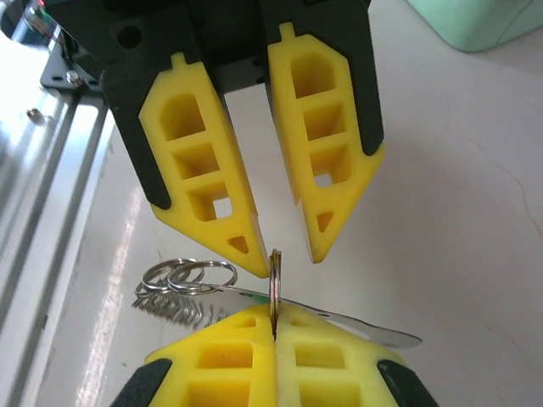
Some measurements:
| pixel [76, 269] distance from lens (inches) | 10.5 |
| distance from pixel [333, 124] to pixel [359, 44] (inches) | 0.8 |
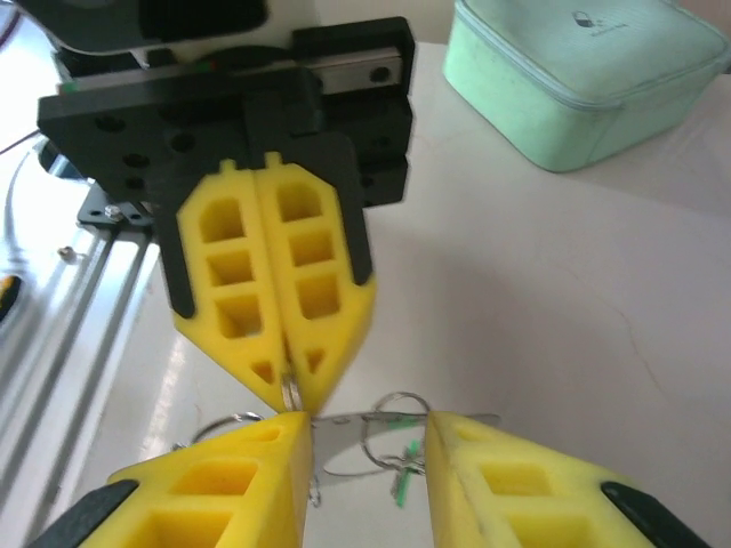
| pixel [695, 198] distance from lens (inches) | 18.8 |
| distance from pixel [695, 198] to pixel [193, 474] (inches) | 22.4 |
